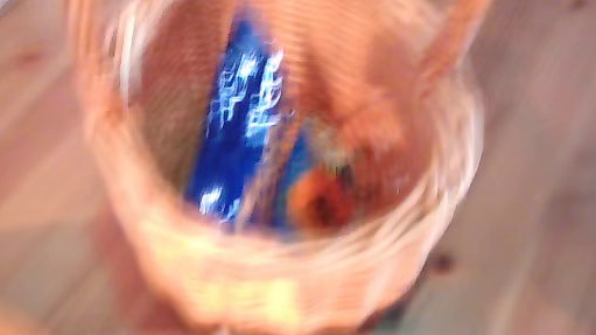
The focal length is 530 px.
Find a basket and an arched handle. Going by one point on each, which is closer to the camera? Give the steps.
Basket: at (356, 32), depth ≈ 31.2 cm
Arched handle: at (447, 51), depth ≈ 24.4 cm
Compare the depths: 24.4 < 31.2
Closer to the camera: arched handle
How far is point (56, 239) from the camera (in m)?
0.363
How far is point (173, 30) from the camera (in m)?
0.299
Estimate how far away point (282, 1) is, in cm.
32.7
